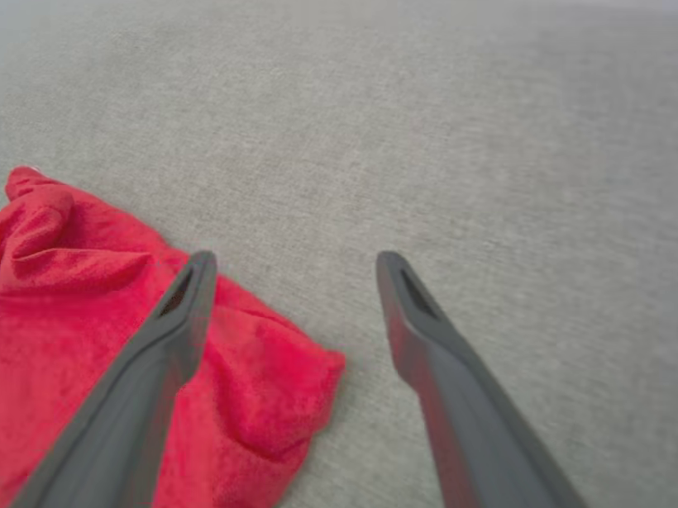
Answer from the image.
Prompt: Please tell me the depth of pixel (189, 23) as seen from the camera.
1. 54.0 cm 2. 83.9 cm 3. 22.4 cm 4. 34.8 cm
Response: 4

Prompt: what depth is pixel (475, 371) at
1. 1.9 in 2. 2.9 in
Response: 2

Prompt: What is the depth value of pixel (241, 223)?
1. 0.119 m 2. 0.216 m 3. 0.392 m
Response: 2

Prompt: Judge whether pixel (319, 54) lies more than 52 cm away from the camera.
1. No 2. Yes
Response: 1

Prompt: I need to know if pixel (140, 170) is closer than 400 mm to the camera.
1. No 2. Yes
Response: 2

